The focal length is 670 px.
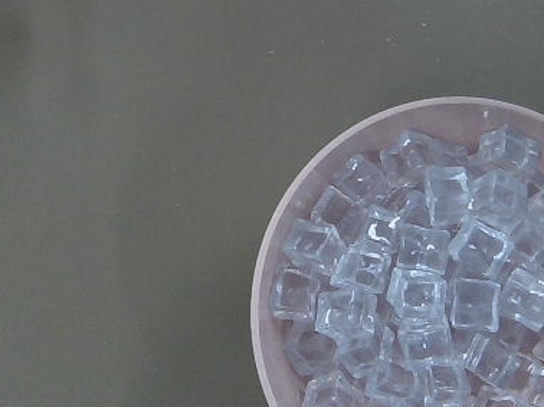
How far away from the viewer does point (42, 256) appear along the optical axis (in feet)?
1.311

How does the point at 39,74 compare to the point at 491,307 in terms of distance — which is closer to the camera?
the point at 491,307

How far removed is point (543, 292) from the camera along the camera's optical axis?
0.336 metres

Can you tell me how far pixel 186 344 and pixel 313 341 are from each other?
0.089 metres

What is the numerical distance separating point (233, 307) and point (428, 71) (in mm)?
189

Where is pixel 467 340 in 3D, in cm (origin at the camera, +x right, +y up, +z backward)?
(10.0, -7.0, -34.2)

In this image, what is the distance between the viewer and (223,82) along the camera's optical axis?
41.4 centimetres

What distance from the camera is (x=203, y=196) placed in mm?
405

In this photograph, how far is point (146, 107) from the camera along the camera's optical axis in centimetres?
41.1

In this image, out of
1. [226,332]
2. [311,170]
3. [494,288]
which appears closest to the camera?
[311,170]

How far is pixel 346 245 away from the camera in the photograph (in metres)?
0.342

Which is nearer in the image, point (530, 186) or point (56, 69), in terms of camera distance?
point (530, 186)

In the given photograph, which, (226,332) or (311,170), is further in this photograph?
(226,332)

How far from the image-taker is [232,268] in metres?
0.401

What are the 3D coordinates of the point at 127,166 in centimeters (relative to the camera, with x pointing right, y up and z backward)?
(-8.7, 2.3, -40.7)

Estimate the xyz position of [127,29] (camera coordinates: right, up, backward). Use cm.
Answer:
(-9.0, 10.8, -41.6)

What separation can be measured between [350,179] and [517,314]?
0.108 m

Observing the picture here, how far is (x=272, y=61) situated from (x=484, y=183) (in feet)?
0.511

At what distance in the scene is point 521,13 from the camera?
1.384 ft

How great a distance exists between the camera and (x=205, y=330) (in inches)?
15.61

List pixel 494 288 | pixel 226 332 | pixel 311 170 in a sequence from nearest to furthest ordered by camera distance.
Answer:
pixel 311 170, pixel 494 288, pixel 226 332

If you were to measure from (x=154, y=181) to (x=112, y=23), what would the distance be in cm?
10.3

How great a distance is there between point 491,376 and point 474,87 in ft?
0.584
